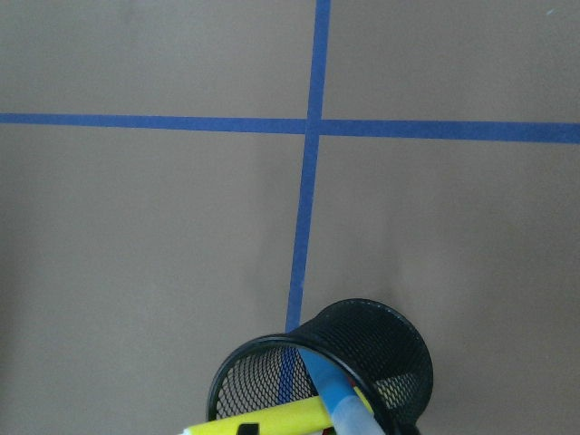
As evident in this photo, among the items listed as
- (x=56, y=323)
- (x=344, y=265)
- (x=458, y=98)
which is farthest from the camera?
(x=56, y=323)

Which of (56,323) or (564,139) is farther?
(56,323)

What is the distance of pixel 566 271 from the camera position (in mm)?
209

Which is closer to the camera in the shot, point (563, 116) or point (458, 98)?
point (563, 116)

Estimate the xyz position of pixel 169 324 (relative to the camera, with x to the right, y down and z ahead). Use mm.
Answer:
(-96, 86, 330)

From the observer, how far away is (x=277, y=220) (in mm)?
283

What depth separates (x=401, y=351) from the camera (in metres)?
0.22

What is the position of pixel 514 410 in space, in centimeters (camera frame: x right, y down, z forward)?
(11.9, 10.3, 22.1)

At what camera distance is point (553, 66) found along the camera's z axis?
20.9 cm

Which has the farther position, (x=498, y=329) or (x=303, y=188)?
(x=303, y=188)

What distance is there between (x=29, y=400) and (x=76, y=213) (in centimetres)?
20.4

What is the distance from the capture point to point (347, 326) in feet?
0.70

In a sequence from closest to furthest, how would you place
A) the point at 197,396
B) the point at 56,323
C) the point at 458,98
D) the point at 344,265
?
the point at 458,98 < the point at 344,265 < the point at 197,396 < the point at 56,323

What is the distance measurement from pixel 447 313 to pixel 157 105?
25.9cm

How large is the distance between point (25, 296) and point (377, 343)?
37.0 cm

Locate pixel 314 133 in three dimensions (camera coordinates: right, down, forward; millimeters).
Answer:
(15, -53, 270)

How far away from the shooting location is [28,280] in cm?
41.4

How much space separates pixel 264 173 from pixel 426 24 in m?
0.13

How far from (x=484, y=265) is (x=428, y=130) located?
8.0 centimetres

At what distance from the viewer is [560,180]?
0.687ft

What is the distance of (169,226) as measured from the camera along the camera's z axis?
12.91 inches

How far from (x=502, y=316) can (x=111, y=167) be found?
311 millimetres

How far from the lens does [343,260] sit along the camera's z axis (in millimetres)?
262
